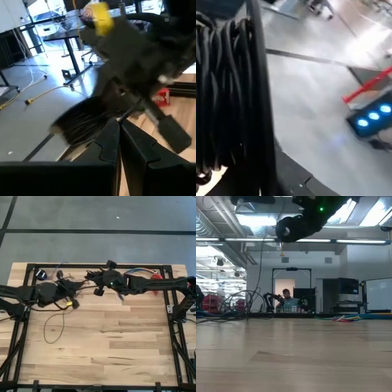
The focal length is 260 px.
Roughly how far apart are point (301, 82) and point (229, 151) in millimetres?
2450

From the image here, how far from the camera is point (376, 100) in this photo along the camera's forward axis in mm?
2575

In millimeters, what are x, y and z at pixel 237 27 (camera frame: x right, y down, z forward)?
(-20, -25, 90)

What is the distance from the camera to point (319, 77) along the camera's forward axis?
2899mm

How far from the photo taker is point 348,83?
131.79 inches

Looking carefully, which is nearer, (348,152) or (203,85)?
(203,85)

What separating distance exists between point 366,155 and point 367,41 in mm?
2959

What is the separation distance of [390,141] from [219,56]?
320.6cm

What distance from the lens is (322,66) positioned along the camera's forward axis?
3115 mm

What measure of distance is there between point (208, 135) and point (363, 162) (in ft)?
8.254

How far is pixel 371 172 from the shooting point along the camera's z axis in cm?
245.1

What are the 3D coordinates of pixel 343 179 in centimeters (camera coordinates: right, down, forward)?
(35.8, 62.1, 208.1)

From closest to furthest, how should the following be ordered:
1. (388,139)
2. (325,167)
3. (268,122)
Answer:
(268,122), (325,167), (388,139)

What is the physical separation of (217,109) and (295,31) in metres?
3.216

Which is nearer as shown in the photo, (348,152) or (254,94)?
(254,94)

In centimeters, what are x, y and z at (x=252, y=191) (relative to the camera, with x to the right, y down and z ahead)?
(-1.0, 2.3, 6.1)

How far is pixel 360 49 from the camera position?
4573 millimetres

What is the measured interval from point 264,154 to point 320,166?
1977mm

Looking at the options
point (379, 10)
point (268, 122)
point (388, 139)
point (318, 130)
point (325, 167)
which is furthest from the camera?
point (379, 10)

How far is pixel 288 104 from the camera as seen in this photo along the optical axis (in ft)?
7.078

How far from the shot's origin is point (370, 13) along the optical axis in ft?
18.399

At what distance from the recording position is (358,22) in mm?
5468
